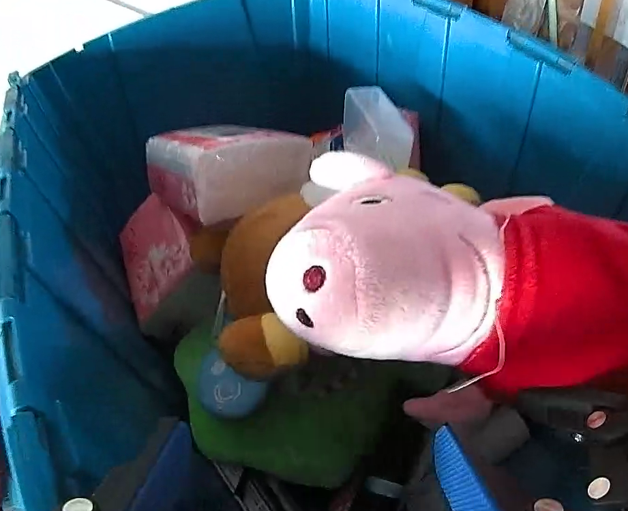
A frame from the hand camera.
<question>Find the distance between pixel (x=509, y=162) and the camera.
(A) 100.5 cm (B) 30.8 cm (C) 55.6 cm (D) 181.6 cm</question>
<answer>(B)</answer>
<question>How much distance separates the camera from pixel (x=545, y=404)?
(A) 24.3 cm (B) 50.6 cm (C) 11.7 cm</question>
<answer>(C)</answer>
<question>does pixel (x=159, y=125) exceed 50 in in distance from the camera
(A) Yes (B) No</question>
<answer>(B)</answer>
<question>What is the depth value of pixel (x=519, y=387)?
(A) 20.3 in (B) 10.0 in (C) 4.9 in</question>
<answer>(C)</answer>
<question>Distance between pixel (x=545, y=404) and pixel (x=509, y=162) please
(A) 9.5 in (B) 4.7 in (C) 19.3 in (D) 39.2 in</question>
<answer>(A)</answer>
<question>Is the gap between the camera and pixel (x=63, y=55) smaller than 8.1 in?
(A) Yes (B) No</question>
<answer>(B)</answer>
